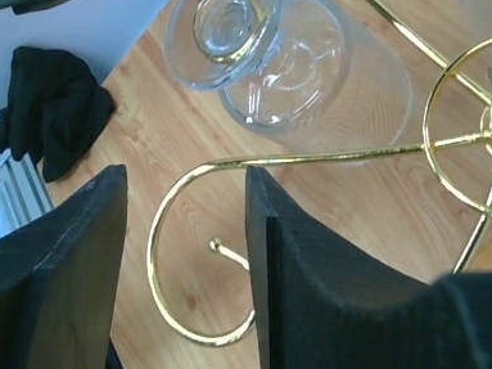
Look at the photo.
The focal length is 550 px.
width (the black cloth seen at (54, 116)) (millimetres): 136
lens-to-black cloth seen at (54, 116) distance (millimetres): 747
